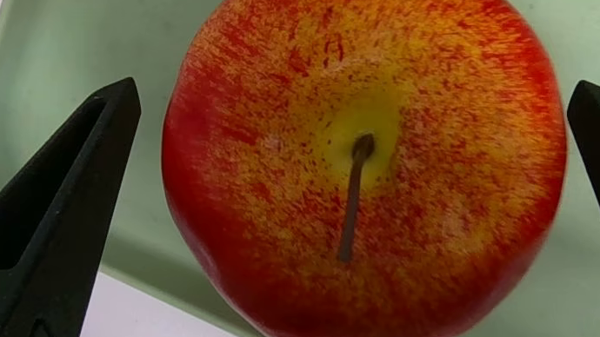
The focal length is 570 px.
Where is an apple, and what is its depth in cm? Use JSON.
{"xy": [363, 152], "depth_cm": 9.3}
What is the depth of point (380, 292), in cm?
9.4
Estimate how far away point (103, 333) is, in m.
0.176
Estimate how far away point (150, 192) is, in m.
0.170
